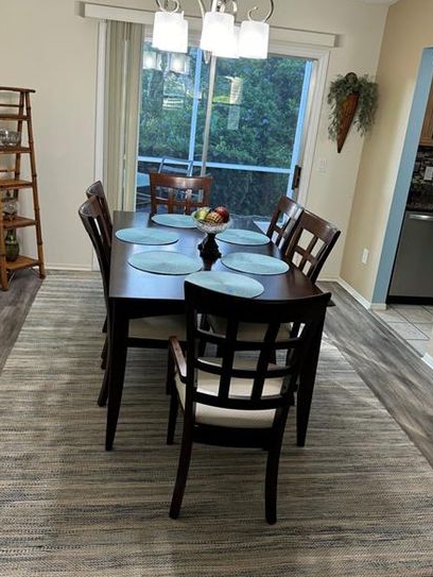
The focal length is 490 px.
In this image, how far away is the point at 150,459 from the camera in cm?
219

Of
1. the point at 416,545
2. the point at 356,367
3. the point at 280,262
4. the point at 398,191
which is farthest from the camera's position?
the point at 398,191

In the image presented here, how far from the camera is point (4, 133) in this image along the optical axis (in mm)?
3625

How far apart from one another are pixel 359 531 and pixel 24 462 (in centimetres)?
138

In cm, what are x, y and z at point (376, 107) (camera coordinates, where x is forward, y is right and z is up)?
(422, 141, 159)

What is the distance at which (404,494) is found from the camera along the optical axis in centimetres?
215

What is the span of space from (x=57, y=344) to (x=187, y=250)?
1096mm

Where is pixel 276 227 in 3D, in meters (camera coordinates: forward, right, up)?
(3.20, 0.40, 0.40)

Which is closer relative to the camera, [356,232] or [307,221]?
[307,221]

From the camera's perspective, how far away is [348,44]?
164 inches

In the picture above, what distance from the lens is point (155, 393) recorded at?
269cm

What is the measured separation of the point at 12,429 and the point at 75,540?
722mm

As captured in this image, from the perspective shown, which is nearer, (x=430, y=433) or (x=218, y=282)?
(x=218, y=282)

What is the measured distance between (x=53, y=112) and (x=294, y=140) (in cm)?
217

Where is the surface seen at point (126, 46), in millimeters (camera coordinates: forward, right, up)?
(3892, -735, 1985)

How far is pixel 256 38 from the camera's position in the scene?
7.34 ft

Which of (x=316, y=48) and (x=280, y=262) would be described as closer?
(x=280, y=262)

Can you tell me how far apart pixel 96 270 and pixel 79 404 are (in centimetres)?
209

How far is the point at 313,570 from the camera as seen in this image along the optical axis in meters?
1.76

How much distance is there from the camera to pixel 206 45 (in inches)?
84.7

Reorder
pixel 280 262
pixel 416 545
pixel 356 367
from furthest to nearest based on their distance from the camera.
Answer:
pixel 356 367 > pixel 280 262 > pixel 416 545

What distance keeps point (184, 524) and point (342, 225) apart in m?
3.47

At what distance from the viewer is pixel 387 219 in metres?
3.97
